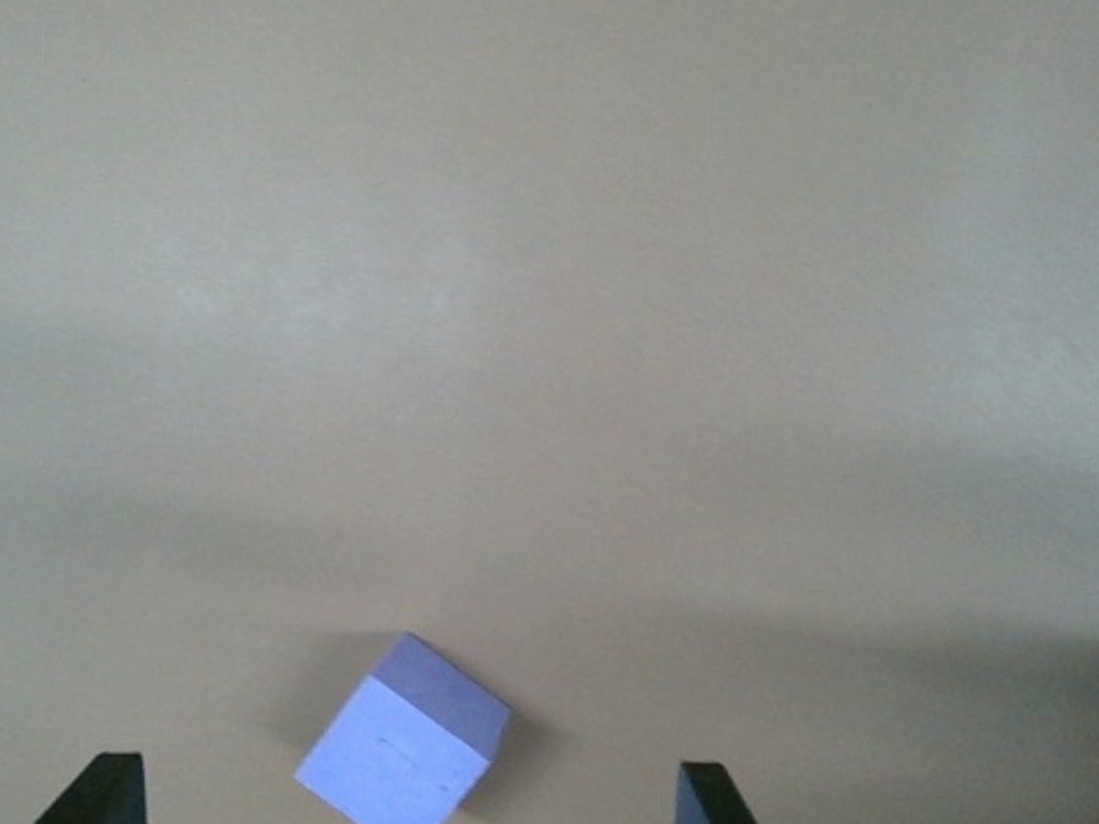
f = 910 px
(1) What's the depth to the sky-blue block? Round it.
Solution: ~0.37 metres
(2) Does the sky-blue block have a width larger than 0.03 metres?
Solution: yes
